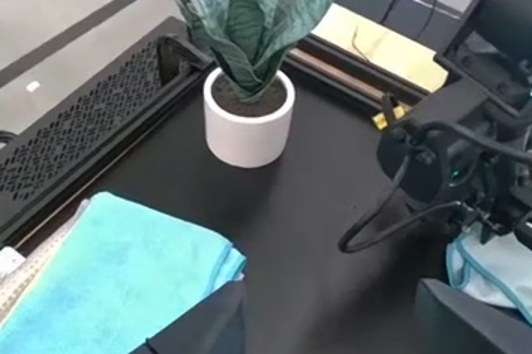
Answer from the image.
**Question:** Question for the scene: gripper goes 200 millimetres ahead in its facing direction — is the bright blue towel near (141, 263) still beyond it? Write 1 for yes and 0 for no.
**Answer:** 1

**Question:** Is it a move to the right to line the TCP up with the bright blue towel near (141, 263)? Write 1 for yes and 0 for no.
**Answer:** 0

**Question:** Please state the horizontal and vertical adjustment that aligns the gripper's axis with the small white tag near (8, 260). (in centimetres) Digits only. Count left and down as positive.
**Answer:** 27, 13

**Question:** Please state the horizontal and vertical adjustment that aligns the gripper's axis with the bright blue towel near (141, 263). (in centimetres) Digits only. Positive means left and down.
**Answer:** 14, 13

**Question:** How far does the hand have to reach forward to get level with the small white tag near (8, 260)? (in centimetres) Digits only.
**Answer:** 31

